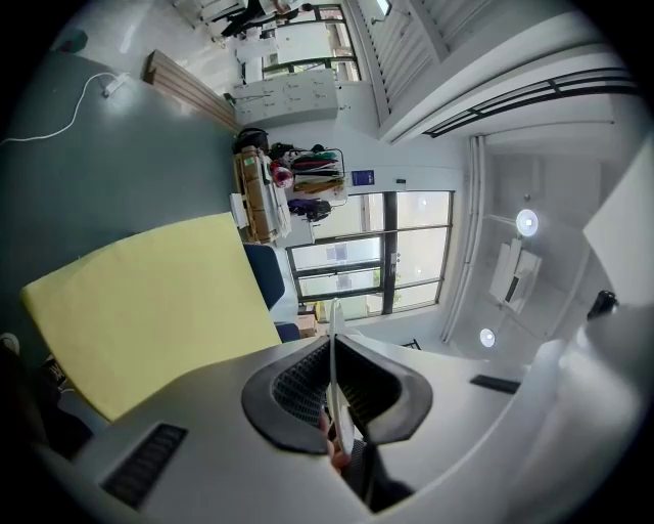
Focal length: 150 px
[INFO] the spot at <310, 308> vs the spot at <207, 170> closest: the spot at <207, 170>
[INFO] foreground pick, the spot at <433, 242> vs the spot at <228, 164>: the spot at <228, 164>
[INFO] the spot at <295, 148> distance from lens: 2.26 m
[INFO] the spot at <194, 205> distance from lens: 1.03 m
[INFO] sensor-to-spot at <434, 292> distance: 4.46 m
